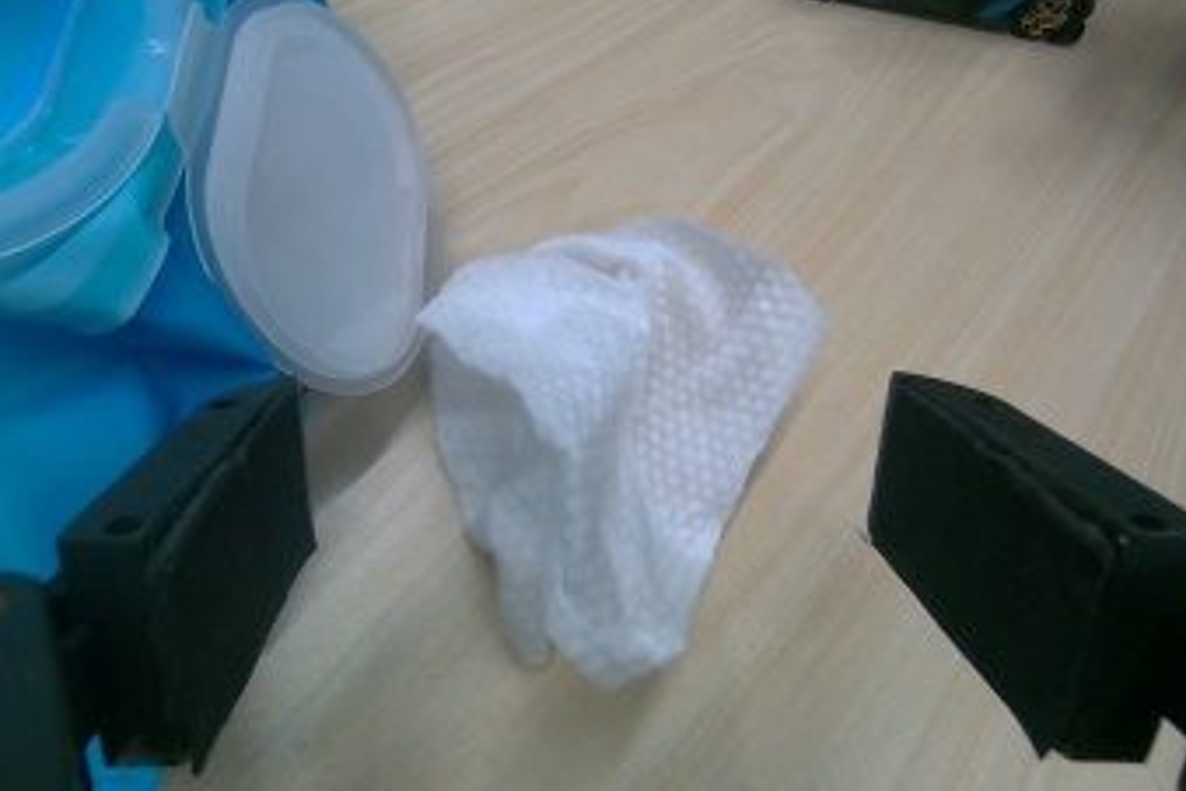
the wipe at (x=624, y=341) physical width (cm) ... 7.3
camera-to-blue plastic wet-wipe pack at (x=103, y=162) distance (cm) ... 11.2
